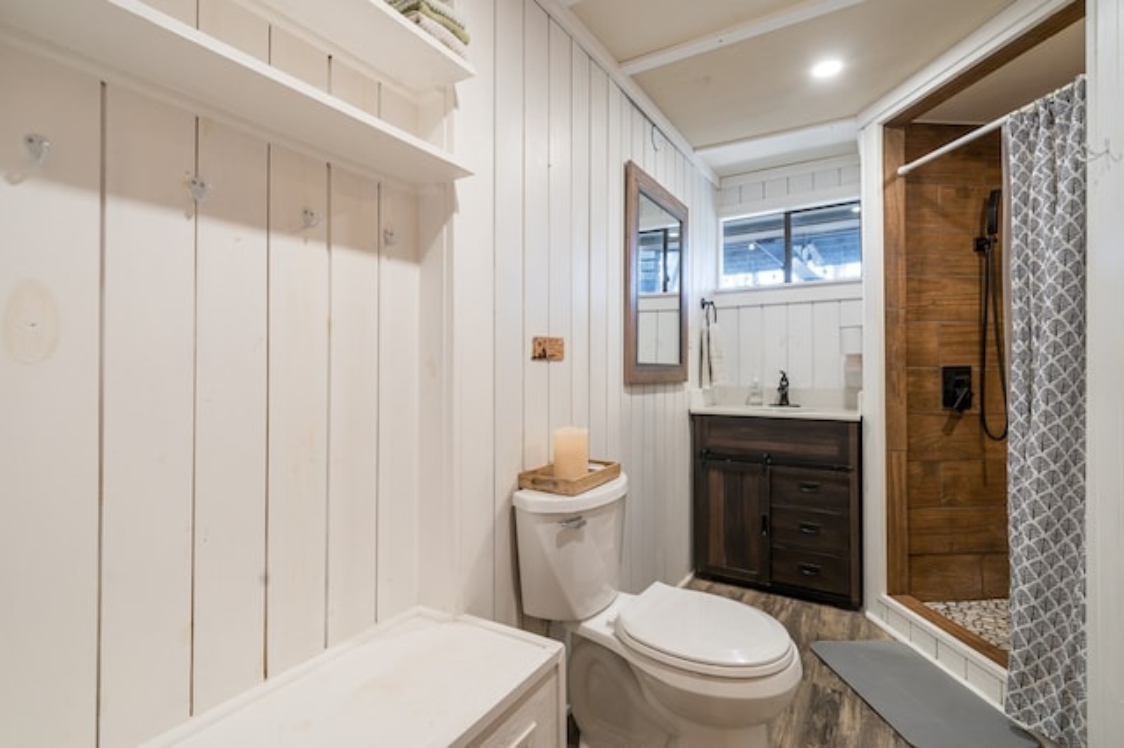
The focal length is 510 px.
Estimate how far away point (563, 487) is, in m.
1.466
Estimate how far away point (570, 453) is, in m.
1.467
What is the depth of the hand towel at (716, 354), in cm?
302.5
